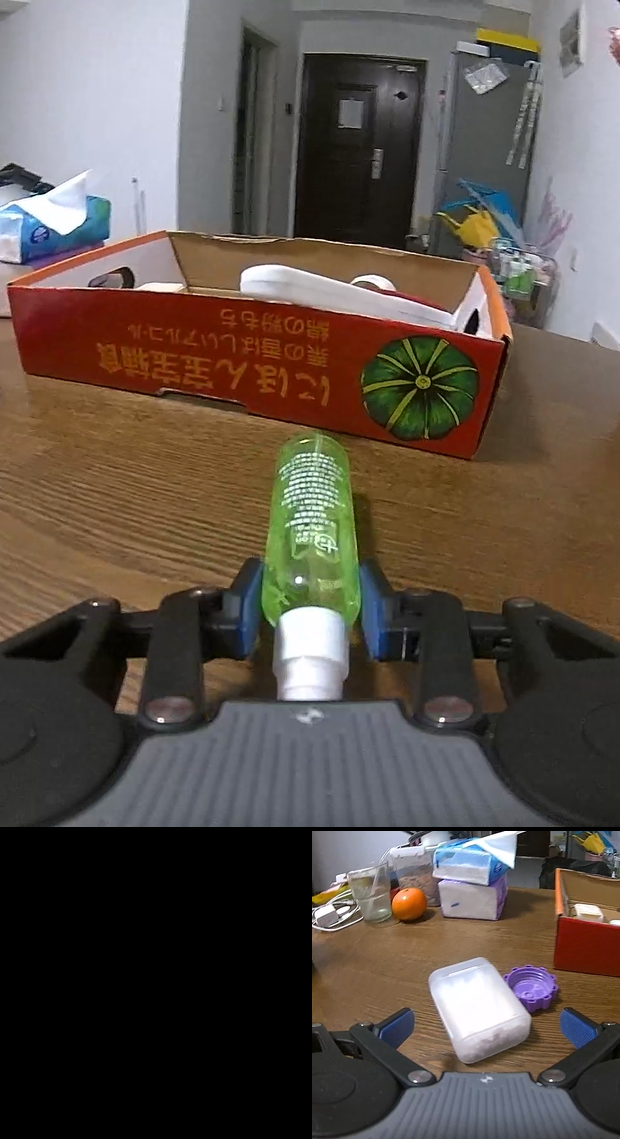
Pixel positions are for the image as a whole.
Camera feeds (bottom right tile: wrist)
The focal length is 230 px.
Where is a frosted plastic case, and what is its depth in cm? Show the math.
Pixel: (478, 1012)
Edges: (442, 1022), (513, 992)
Apparent span = sqrt((513 - 442)**2 + (1022 - 992)**2) = 77 px
Actual span ~ 6.3 cm
Distance from the camera = focal length * actual span / apparent span = 230 * 6.3 / 77 = 18.8 cm
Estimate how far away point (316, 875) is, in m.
2.945
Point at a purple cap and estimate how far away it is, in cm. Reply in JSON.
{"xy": [530, 988], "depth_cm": 22.3}
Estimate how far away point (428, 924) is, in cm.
37.9
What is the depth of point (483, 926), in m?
0.362
